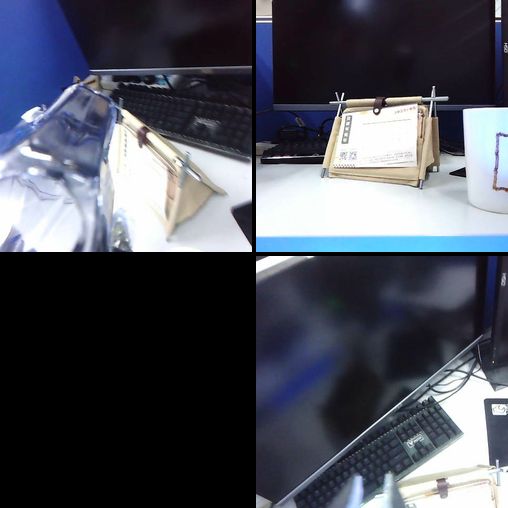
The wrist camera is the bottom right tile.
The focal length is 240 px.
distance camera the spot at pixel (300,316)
30.5 centimetres
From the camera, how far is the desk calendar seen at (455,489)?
41.5 centimetres
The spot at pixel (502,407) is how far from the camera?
63.3 centimetres
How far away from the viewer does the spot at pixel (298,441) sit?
41.1 centimetres
